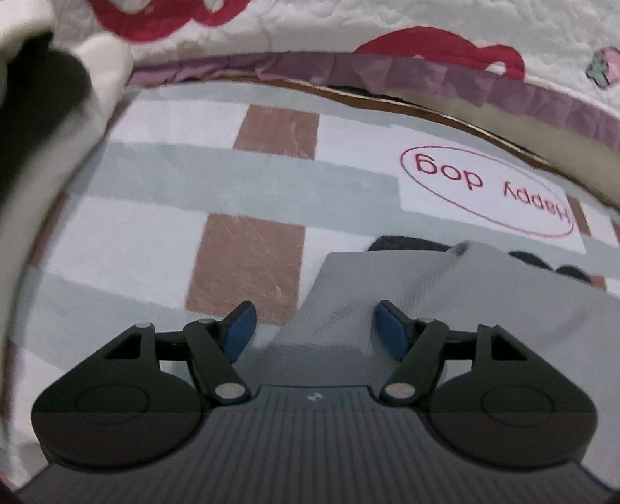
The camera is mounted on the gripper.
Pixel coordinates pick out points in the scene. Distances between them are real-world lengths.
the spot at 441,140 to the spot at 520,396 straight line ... 288 millimeters
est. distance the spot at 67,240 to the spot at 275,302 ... 172 millimeters
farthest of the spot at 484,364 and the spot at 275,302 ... The spot at 275,302
